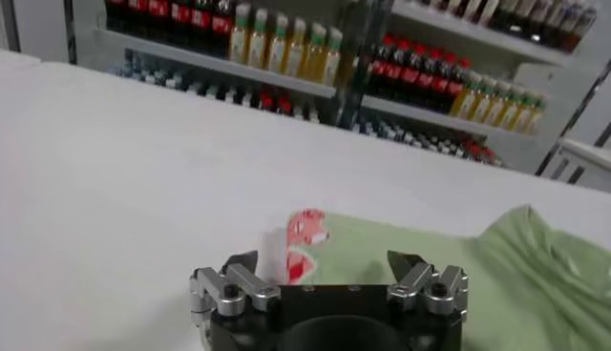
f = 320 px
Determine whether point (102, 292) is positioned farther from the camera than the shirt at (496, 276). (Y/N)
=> N.
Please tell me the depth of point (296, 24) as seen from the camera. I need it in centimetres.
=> 117.5
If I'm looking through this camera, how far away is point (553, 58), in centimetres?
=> 131.5
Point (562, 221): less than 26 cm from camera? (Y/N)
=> N.
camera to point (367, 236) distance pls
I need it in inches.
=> 12.4
